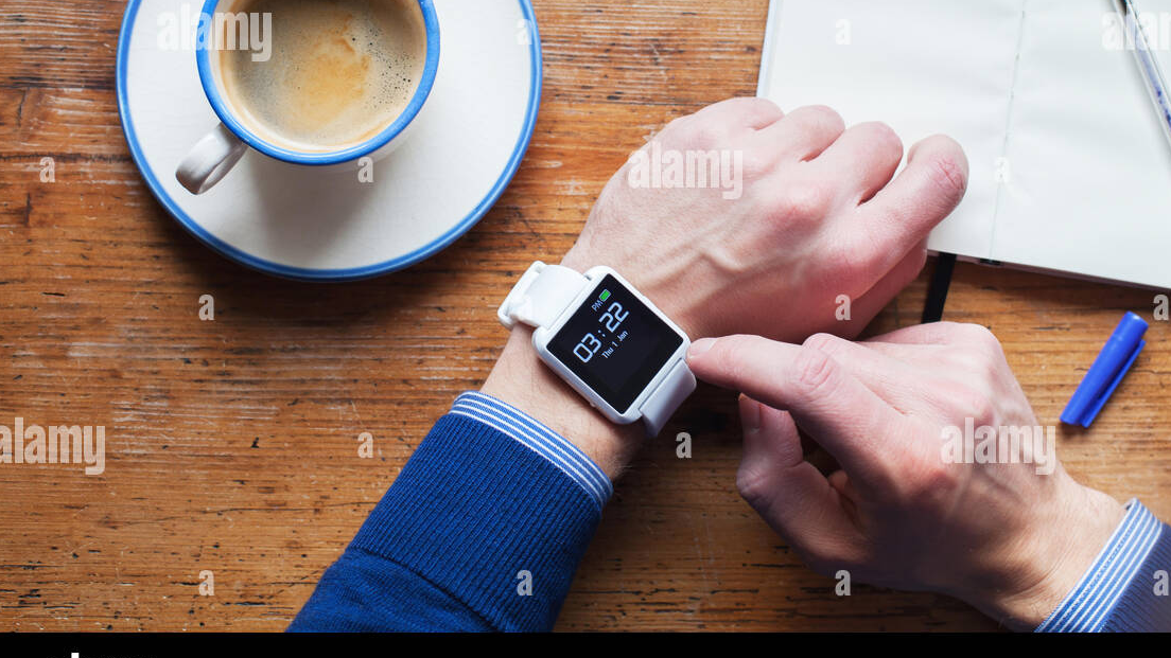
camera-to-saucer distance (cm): 46.9
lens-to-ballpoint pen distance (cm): 49.9
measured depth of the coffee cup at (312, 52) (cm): 45.1
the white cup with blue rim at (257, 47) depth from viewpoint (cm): 44.4
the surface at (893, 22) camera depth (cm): 49.8
